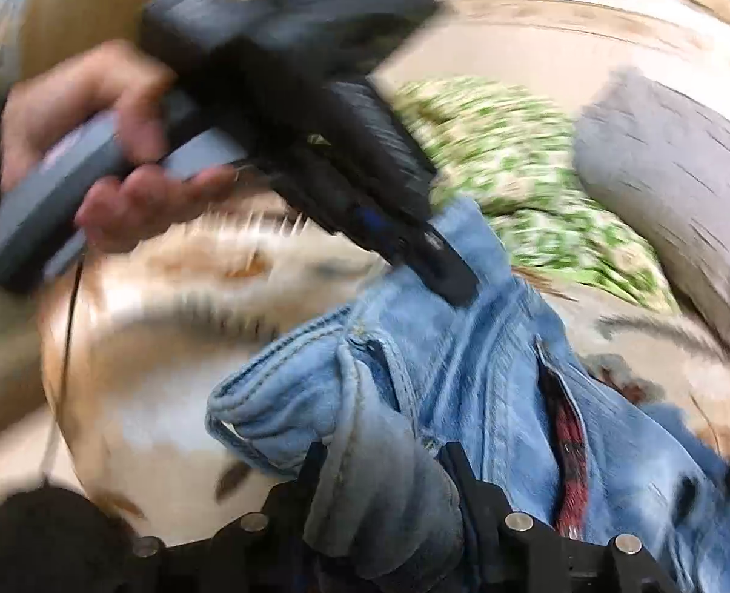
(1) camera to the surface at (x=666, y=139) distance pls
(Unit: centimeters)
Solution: 43.7cm
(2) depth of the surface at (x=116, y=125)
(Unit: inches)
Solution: 4.3in
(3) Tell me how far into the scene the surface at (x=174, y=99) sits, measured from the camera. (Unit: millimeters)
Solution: 114mm
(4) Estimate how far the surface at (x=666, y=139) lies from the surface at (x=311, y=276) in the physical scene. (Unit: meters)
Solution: 0.619m
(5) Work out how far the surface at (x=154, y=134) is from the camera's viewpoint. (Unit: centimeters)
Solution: 11.4cm
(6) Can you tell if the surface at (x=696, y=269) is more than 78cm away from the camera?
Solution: no
